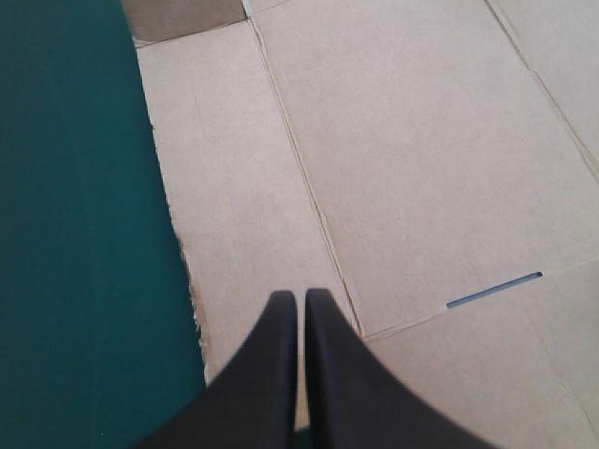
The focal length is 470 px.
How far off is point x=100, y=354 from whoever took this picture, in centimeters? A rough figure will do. It's roughly 34 centimeters from the lens.
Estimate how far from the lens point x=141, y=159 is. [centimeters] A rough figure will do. Around 38 centimeters.
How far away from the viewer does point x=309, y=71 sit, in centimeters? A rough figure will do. Around 37 centimeters.
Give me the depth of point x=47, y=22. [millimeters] Point x=47, y=22 sits about 454 millimeters away.
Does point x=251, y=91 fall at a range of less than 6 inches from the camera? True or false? False.
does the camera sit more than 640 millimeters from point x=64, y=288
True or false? False.
